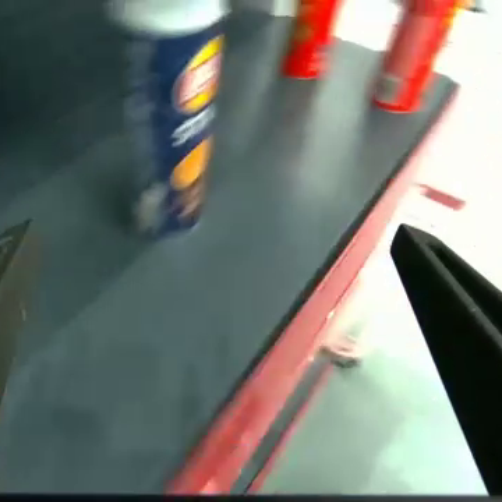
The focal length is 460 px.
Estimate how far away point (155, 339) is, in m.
0.37
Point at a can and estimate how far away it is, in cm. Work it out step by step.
Position in the image: (419, 36)
Edges: (390, 40), (433, 59)
Apparent size = sqrt((433 - 390)^2 + (59 - 40)^2) = 47 px
Physical size ≈ 5.2 cm
Distance from the camera = focal length * physical size / apparent size = 460 * 5.2 / 47 = 50.9 cm
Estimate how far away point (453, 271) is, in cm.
10.9
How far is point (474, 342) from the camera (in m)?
0.09
